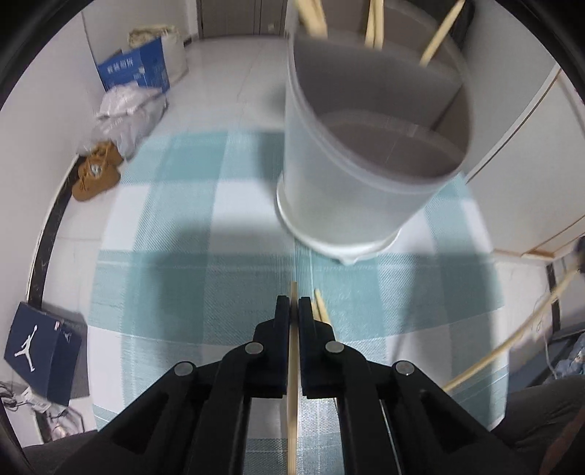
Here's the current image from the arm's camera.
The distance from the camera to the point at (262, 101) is 92.1 cm.
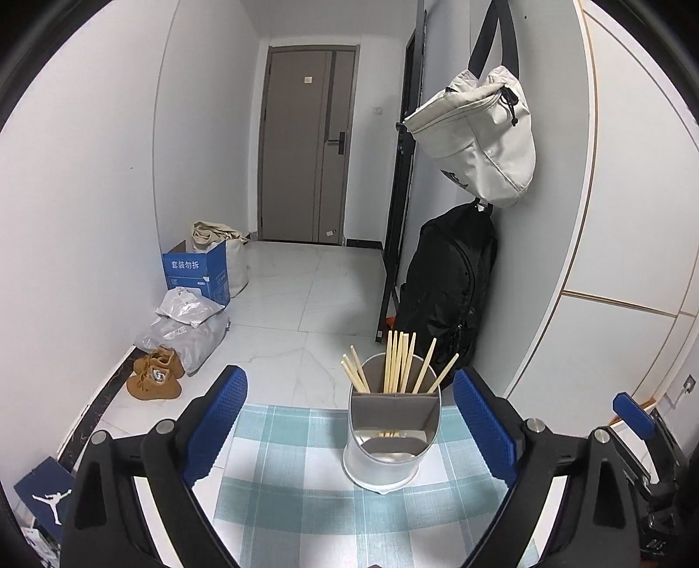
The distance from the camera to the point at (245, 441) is 36.2 cm.
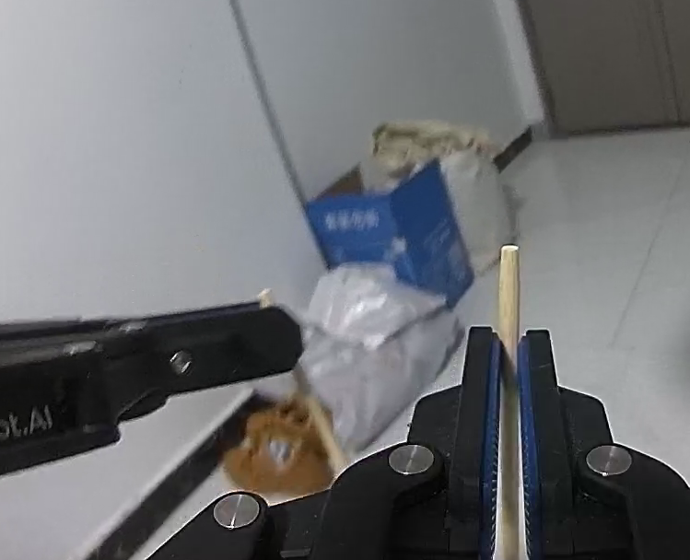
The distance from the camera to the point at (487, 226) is 155.7 cm.
